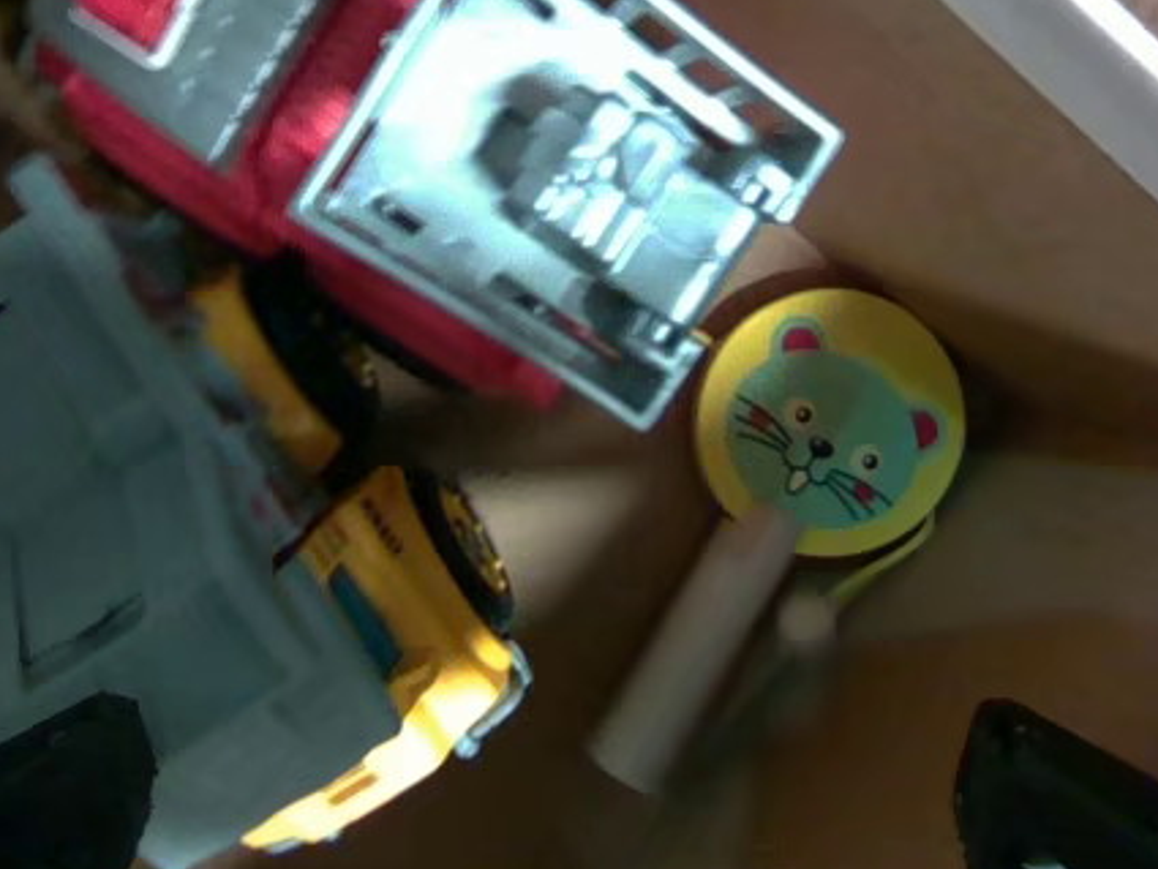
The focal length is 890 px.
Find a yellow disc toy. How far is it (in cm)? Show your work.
Location: (835, 393)
Edge pixels: (782, 509), (894, 306)
Size in pixels = sqrt((894 - 782)^2 + (509 - 306)^2) = 232 px
Actual size ≈ 4.4 cm
Distance from the camera = focal length * actual size / size in pixels = 890 * 4.4 / 232 = 16.9 cm
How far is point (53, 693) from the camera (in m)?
0.098
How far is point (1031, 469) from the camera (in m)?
0.159
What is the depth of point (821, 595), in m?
0.176
